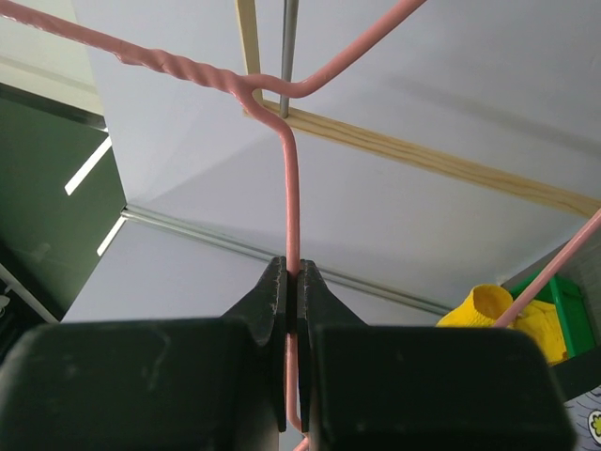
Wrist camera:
Operator: What distance is there between pixel (317, 59) and pixel (4, 284)?
1) 163.5 centimeters 2) 232.1 centimeters
Robot: 2)
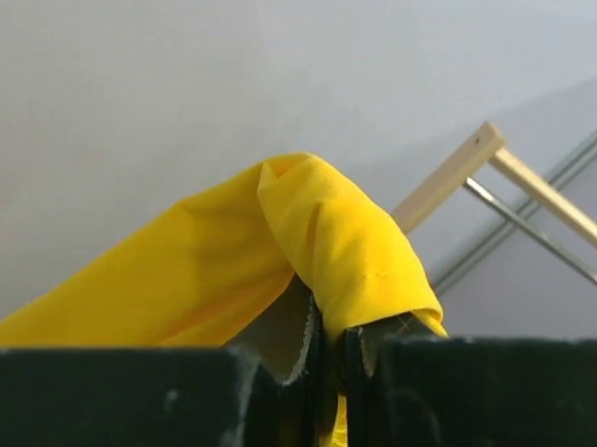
Operator: What distance is there between pixel (111, 294) and pixel (325, 96)?
1) 38.3 centimeters 2) 17.6 centimeters
Robot: 1)
